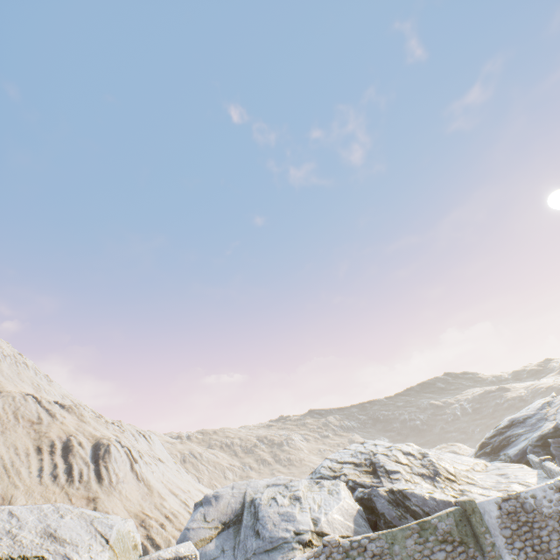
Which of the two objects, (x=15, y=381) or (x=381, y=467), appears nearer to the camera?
(x=381, y=467)

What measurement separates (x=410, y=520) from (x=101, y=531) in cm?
1398

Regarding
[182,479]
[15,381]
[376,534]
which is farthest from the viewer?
[15,381]

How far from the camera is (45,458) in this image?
98.4 feet

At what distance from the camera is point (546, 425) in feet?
82.0

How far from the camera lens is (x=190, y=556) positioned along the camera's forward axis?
11.2 metres

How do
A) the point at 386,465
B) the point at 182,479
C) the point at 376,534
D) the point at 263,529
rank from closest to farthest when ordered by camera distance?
the point at 376,534 → the point at 263,529 → the point at 386,465 → the point at 182,479

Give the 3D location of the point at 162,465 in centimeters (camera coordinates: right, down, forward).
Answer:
(-1719, 2716, 4091)

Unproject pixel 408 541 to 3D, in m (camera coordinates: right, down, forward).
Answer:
(5.29, 10.78, 11.55)

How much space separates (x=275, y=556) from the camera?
11797mm

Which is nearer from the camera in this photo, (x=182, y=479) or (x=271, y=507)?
(x=271, y=507)

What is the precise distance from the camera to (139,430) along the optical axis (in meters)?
69.9

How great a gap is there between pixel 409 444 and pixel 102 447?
34808mm

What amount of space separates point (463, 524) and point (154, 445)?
7293 cm

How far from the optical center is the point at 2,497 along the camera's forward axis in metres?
24.0

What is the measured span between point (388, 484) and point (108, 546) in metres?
15.9

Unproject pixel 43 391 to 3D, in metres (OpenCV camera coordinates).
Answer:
(-43.61, 20.56, 51.59)

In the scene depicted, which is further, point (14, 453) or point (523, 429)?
point (14, 453)

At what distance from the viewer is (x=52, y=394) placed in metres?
53.2

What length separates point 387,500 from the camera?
14984mm

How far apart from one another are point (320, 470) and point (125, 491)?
2287 centimetres

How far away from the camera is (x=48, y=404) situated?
41.9m

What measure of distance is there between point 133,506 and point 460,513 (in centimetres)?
3051
